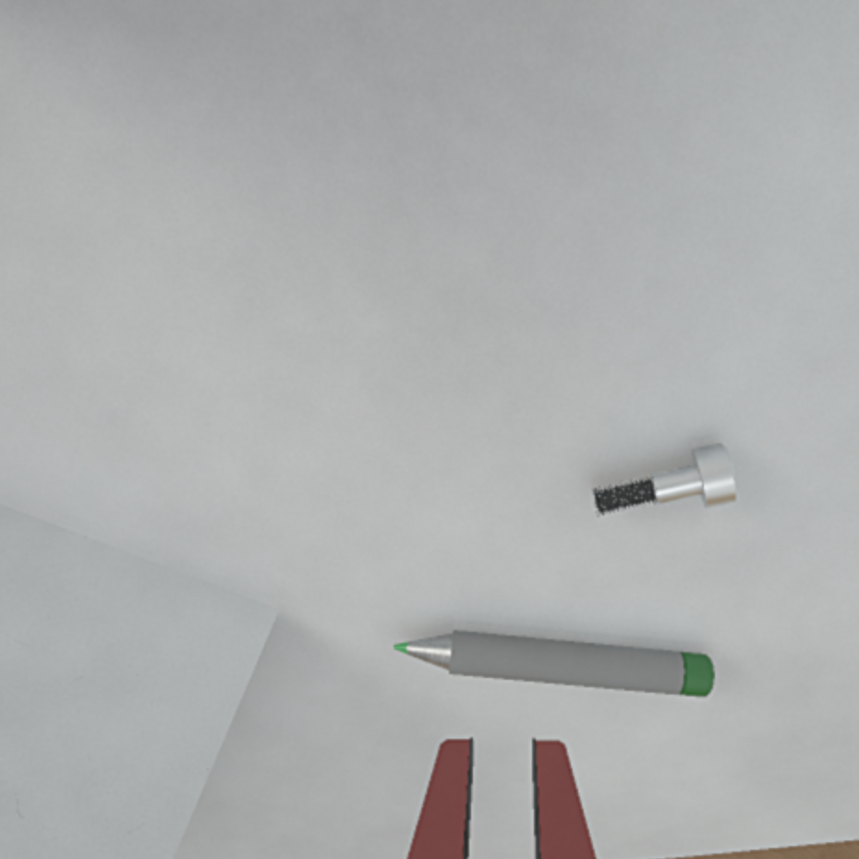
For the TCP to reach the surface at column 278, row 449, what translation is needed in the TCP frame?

Left 5.8 cm, then up 2.1 cm, then forward 7.4 cm

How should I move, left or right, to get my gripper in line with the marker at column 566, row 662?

Right

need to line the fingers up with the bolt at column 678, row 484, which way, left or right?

Right

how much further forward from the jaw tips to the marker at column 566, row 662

6.5 cm

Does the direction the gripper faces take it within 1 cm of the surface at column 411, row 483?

No

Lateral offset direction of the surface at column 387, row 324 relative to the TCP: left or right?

Left

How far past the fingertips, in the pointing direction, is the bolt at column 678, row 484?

6.1 cm

